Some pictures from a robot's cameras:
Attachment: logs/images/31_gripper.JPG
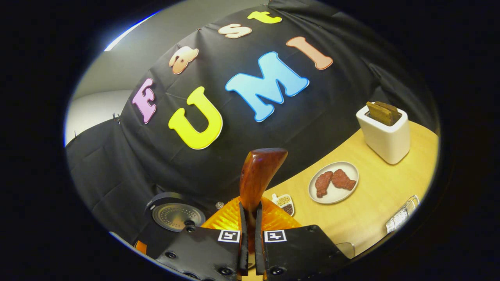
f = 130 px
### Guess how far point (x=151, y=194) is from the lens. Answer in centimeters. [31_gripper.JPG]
67.1 centimeters.

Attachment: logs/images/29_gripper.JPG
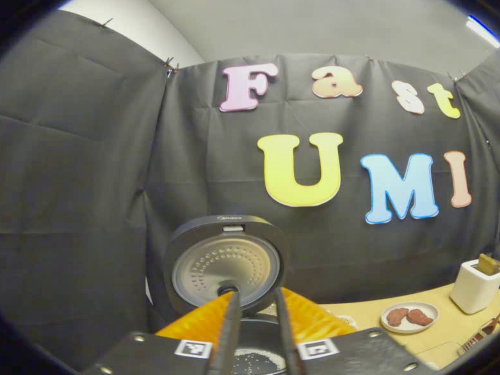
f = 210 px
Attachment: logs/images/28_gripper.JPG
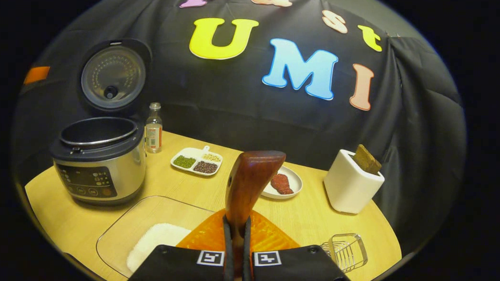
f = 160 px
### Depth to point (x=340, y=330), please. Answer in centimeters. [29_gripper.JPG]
6.1 centimeters.

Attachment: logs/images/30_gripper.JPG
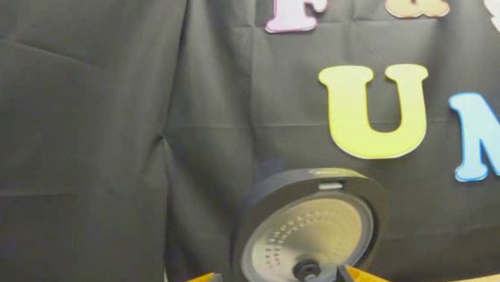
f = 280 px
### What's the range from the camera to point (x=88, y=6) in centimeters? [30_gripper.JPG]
66.9 centimeters.

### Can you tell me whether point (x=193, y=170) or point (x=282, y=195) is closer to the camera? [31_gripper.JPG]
Point (x=282, y=195).

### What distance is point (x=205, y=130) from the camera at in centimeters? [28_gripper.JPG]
75.8 centimeters.

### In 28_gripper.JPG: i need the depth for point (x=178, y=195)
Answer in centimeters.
33.4 centimeters.

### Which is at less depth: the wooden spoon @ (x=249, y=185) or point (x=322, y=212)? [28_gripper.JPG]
The wooden spoon @ (x=249, y=185).

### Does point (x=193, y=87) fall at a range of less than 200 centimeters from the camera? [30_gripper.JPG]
Yes.

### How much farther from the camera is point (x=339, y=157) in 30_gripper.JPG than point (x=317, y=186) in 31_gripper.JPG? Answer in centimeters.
36.5 centimeters.

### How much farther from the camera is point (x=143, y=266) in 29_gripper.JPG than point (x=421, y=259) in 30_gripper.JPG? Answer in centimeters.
10.2 centimeters.

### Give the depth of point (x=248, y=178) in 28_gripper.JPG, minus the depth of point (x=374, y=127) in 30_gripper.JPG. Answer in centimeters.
-68.6 centimeters.

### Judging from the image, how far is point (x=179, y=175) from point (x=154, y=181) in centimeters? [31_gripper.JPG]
32.9 centimeters.

